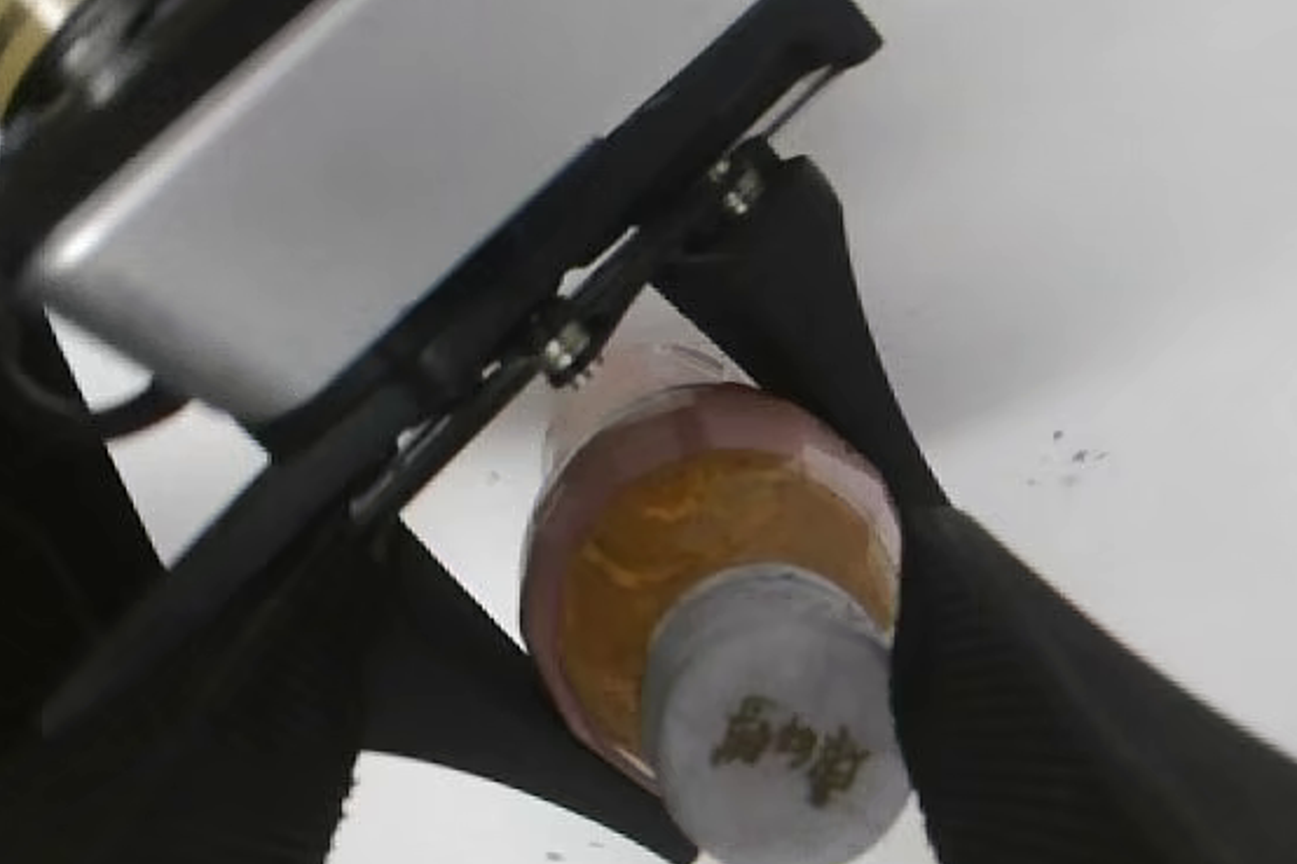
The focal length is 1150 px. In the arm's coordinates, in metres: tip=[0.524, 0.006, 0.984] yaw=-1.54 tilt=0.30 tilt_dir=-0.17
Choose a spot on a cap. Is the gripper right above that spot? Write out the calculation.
Cap: at (783, 745)
Spot straight below the gripper: (620, 541)
Offset right in the image ≈ 0.015 m
Offset up in the image ≈ -0.013 m
Image right, in the arm's axes = (cos(yaw), sin(yaw)) = (cos(-1.54), sin(-1.54)) = (0.031, -1.000)
Image up, in the arm's axes = (-sin(yaw), cos(yaw)) = (1.000, 0.031)
Move = offset right × image right + offset up × image up = 0.015 × (0.031, -1.000) + (-0.013) × (1.000, 0.031) = (-0.013, -0.015) m
New position = tip + move = (0.524, 0.006) + (-0.013, -0.015) = (0.511, -0.009) m
Length of the move = √((-0.013)² + (-0.015)²) = 0.01985 m
Lined up (within 0.02 m)? 0.01985 < 0.02, so yes
